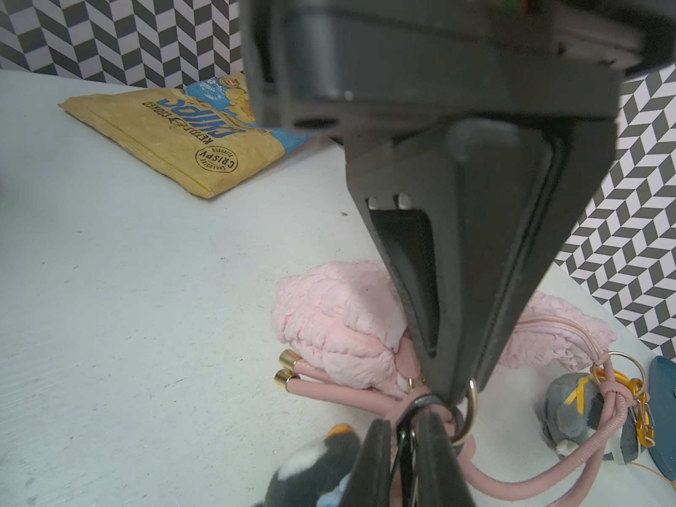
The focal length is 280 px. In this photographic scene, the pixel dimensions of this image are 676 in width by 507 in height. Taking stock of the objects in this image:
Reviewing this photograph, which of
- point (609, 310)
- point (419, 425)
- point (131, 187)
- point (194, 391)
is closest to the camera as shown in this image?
point (419, 425)

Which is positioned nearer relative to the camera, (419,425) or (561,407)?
(419,425)

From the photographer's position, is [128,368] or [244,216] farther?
[244,216]

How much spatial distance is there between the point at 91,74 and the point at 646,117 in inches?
32.22

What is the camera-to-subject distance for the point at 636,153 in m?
0.375

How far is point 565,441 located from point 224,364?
0.295 meters

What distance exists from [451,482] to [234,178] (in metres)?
0.376

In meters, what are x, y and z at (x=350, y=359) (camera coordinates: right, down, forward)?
(0.006, 0.038, 0.108)

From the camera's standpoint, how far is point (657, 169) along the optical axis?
358 mm

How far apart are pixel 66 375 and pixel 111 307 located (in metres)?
0.051

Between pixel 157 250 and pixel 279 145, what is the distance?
225 mm

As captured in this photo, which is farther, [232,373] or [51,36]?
[51,36]

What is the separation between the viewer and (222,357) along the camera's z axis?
235mm

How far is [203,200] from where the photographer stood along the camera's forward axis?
0.355m

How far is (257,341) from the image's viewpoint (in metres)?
0.251

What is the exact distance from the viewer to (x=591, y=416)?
19.8 centimetres

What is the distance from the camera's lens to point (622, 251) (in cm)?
40.4

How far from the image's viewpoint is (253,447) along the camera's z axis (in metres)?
0.193

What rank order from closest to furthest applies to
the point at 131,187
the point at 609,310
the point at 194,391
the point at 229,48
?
the point at 194,391 → the point at 131,187 → the point at 609,310 → the point at 229,48

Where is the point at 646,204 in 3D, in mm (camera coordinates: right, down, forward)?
(471, -71, 374)

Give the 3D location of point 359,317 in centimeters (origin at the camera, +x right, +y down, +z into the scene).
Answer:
(0.9, 2.3, 10.9)

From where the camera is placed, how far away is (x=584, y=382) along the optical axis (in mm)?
205

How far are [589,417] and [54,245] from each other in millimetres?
459
